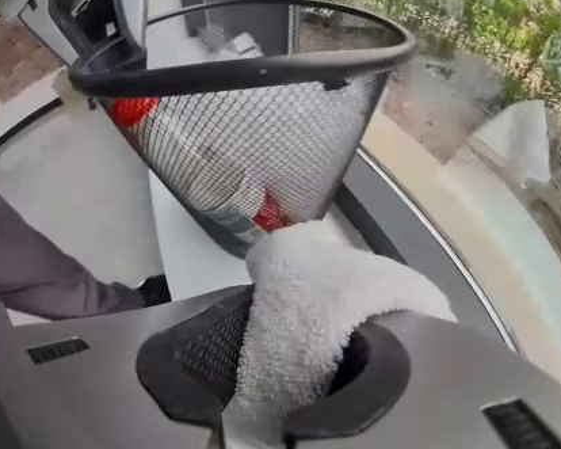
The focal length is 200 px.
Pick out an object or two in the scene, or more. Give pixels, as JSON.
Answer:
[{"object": "black mesh bin", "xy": [267, 132]}, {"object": "white fluffy cloth", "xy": [306, 276]}]

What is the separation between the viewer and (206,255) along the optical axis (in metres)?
0.294

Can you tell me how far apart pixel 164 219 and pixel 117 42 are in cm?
26.6

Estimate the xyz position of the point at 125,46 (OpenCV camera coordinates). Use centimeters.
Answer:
(-12.3, -13.4, 9.8)

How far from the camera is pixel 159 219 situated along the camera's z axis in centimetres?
31.5

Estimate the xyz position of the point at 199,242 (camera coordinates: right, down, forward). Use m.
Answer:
(-0.122, 0.029, 0.304)

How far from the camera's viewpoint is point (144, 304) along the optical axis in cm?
55.2

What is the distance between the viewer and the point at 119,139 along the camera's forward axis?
94.4 centimetres

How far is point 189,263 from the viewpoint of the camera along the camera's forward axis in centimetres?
28.6

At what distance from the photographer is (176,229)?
0.310 meters

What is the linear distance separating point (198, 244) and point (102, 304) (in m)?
0.370

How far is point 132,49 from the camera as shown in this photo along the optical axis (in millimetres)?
101

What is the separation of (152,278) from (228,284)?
19.99 inches

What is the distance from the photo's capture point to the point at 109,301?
0.431m
